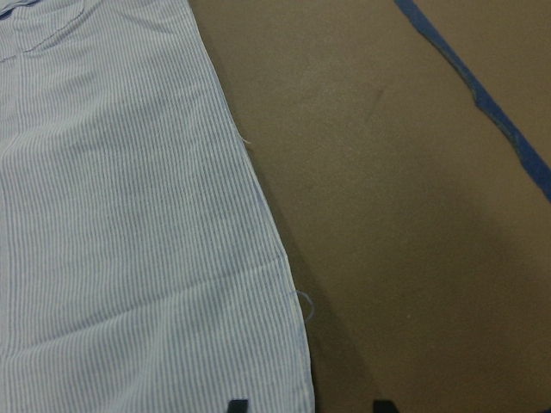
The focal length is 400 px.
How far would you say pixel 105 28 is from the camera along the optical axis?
30.6cm

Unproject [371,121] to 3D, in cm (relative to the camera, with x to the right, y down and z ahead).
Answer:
(5.3, -4.7, 22.4)

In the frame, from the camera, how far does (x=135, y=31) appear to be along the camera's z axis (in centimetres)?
29.8

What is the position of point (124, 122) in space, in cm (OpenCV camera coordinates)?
(-10.0, -5.4, 26.0)

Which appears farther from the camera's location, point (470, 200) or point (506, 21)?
point (506, 21)

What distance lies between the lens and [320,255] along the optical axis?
0.199 meters

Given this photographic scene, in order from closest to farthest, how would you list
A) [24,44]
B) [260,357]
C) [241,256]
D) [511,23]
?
[260,357] → [241,256] → [511,23] → [24,44]

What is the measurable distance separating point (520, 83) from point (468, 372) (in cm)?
15.2

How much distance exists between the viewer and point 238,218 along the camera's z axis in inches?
8.57

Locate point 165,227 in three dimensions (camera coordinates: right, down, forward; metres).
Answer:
(-0.062, 0.013, 0.224)

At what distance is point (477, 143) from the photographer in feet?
0.673

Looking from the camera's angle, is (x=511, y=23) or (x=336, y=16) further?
(x=336, y=16)

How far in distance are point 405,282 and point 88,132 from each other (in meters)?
0.217

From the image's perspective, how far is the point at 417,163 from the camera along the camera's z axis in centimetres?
20.8

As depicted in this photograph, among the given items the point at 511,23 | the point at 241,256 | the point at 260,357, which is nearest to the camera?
the point at 260,357

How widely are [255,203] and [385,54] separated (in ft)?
0.397

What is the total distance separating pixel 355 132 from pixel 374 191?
0.124 feet

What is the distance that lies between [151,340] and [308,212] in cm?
10.3

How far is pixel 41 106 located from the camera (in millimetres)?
285

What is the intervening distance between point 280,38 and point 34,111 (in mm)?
182

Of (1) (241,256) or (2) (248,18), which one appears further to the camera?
(2) (248,18)

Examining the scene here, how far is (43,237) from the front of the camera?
0.240 metres

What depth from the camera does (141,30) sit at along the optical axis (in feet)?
0.975
